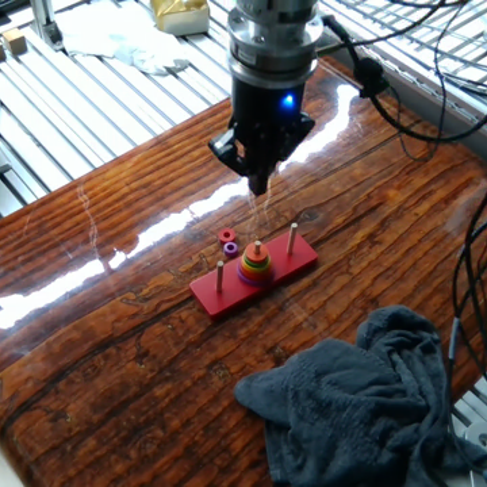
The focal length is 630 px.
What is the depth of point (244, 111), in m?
0.623
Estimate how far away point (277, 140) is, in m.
0.671
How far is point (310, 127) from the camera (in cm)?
69.1
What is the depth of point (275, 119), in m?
0.619
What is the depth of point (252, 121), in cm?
64.0
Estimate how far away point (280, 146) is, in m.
0.681
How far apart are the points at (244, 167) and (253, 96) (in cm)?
9.7
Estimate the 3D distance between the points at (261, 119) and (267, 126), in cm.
3.7
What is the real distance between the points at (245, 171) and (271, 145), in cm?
3.9
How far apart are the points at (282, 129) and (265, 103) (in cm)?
5.9
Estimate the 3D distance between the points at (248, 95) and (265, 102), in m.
0.019
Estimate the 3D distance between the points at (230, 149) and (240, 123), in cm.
3.3
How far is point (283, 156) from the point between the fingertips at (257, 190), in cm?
5.9
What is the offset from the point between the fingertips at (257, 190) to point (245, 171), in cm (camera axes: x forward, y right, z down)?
-5.6, -1.6, -1.6
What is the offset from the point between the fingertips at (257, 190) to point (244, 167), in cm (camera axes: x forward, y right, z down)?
-6.1, -1.7, -2.0
